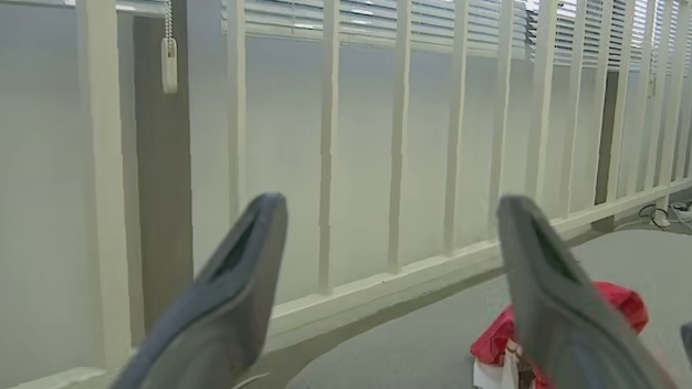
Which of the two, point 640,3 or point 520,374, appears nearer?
point 520,374

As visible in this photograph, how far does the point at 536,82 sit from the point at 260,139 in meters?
0.96

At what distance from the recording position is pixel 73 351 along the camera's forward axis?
0.96 m

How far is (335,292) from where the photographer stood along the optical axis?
1.07 m

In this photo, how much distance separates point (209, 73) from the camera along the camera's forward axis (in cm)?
101.4

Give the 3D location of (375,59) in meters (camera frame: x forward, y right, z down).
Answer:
(1.248, 0.071, -0.315)

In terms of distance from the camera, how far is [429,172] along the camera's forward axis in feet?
4.50

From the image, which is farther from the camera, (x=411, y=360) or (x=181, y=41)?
(x=181, y=41)

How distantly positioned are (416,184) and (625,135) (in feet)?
4.13

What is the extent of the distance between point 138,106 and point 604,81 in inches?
66.47

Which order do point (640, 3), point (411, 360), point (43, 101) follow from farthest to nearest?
point (640, 3) → point (43, 101) → point (411, 360)

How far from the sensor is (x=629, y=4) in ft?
6.58

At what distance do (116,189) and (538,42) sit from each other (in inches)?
52.75

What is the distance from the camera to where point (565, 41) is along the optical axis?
173.7cm

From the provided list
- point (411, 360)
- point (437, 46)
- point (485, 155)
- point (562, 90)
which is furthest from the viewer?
point (562, 90)

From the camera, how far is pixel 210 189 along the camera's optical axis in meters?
1.06

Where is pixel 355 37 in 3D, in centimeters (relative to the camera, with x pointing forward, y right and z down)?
(111.8, 2.2, -32.7)

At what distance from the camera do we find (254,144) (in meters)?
1.09

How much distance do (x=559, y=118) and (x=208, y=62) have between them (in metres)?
1.26

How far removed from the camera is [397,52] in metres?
1.18

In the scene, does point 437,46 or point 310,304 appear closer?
point 310,304

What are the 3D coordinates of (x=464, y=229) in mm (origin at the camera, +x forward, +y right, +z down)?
(1498, 334, 96)

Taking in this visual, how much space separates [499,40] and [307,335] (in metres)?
0.94
